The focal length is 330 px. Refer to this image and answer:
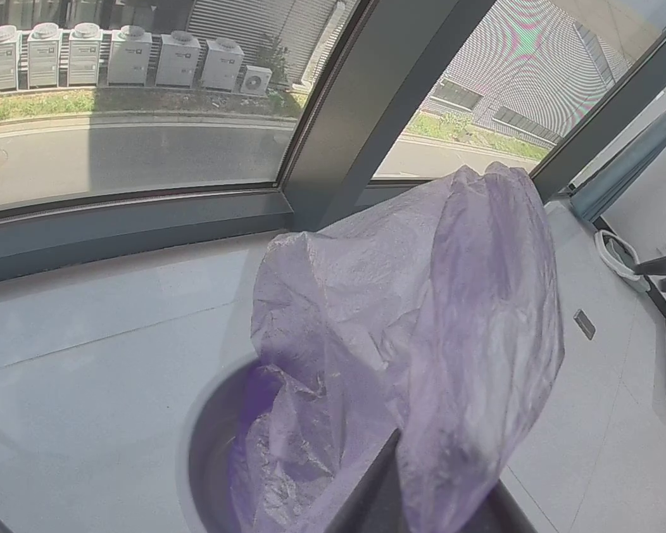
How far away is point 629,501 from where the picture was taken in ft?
1.928

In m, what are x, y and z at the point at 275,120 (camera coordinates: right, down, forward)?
(-0.115, -0.265, 0.591)

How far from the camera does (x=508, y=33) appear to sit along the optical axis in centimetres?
63.2

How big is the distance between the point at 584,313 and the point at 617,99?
3.491 feet

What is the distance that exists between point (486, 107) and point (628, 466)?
1.251 metres

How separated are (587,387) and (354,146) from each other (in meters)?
1.028

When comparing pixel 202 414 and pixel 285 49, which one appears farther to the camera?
pixel 285 49

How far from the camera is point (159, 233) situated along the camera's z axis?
561 mm

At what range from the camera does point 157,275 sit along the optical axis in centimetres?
55.8

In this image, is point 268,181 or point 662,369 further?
point 662,369

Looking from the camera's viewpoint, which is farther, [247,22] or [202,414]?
[247,22]

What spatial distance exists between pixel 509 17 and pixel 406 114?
475mm

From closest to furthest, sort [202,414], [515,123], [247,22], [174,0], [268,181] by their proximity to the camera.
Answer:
[202,414]
[174,0]
[247,22]
[268,181]
[515,123]

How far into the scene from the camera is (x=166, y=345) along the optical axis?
1.630 feet

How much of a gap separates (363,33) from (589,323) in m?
1.334

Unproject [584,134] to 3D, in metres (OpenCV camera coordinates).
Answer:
(1.220, -0.675, 1.252)

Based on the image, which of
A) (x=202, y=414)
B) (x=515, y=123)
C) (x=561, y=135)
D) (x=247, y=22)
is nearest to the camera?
(x=202, y=414)

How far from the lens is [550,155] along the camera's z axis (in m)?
1.405

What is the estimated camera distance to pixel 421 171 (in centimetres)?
101.5

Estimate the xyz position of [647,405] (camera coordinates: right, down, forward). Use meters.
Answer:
(1.280, 0.624, 0.918)

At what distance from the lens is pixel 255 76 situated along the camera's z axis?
0.497 metres

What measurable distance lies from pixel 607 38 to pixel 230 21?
124.2 centimetres

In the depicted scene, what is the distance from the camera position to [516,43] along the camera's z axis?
2.195 ft
